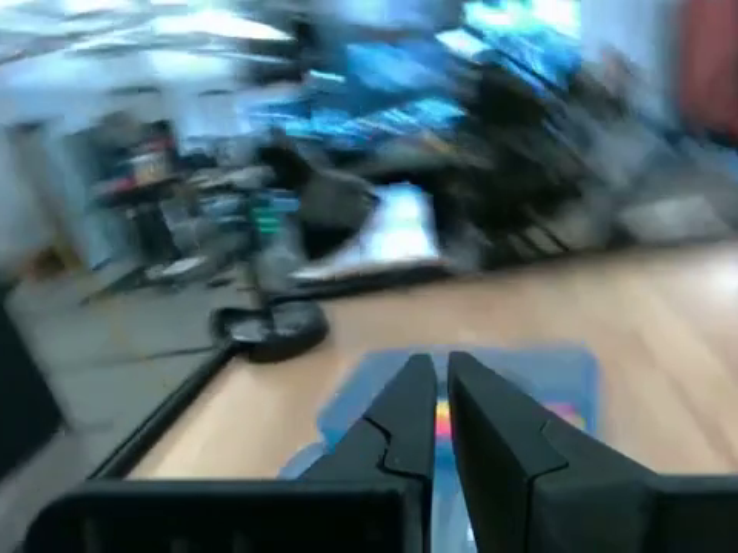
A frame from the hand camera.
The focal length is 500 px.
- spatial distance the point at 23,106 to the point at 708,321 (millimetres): 5369
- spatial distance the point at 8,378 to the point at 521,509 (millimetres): 2802
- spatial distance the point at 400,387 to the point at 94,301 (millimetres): 5352
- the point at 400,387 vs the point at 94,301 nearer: point at 400,387
